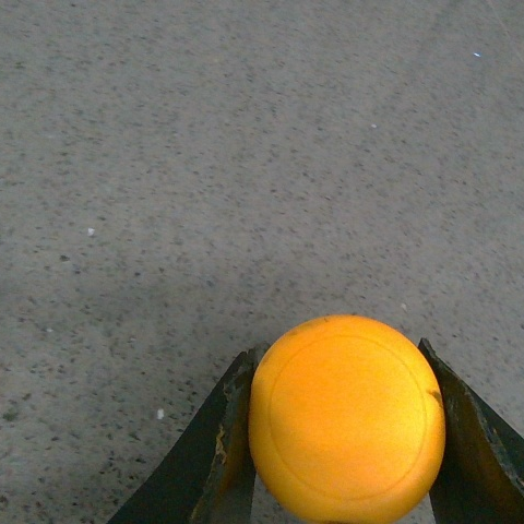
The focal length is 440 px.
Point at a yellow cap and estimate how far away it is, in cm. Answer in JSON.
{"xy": [346, 423], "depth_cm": 7.5}
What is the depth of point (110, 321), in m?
0.177
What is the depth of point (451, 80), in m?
0.321
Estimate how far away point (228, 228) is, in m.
0.213
